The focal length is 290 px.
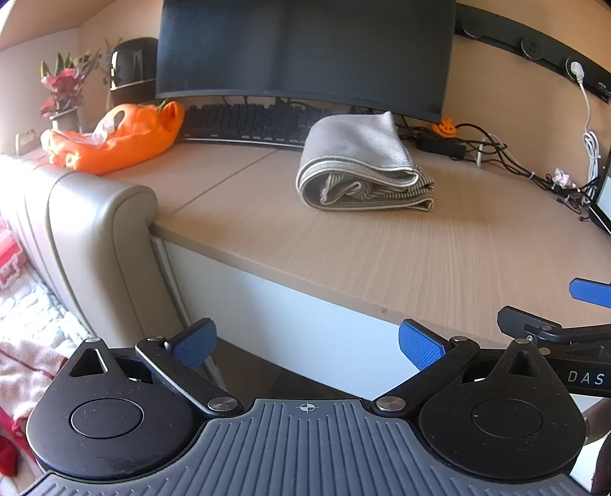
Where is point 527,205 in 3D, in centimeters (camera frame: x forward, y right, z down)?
(40.9, 41.2, -8.8)

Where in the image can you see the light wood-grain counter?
(439, 252)

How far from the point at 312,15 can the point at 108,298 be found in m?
0.59

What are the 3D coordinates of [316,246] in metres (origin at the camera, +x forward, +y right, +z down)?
(0.279, 0.011, -0.006)

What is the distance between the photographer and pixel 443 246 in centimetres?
29.1

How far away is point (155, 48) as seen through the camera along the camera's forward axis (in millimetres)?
690

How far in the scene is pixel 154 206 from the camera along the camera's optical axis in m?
0.30

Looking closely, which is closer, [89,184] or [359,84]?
[89,184]

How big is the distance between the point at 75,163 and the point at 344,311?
0.54 metres

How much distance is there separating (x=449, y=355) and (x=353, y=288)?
0.16 meters

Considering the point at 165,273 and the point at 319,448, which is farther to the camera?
the point at 165,273

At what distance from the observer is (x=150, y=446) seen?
41 mm

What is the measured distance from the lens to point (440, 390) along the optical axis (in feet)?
0.22

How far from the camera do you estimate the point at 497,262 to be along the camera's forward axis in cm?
27.7

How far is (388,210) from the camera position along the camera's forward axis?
33.9 cm

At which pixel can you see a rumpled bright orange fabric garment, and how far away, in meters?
(115, 141), 0.424 meters

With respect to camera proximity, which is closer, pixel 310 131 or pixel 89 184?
pixel 89 184

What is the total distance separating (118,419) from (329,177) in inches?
11.29

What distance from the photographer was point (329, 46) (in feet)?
1.43
